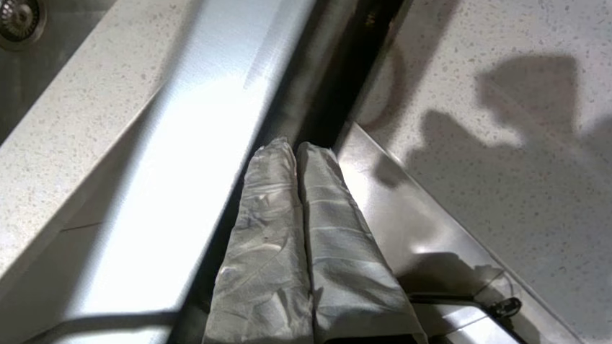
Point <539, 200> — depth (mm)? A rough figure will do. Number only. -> 391
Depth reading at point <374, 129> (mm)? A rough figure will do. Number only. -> 410
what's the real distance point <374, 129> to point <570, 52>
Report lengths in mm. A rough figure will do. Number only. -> 154
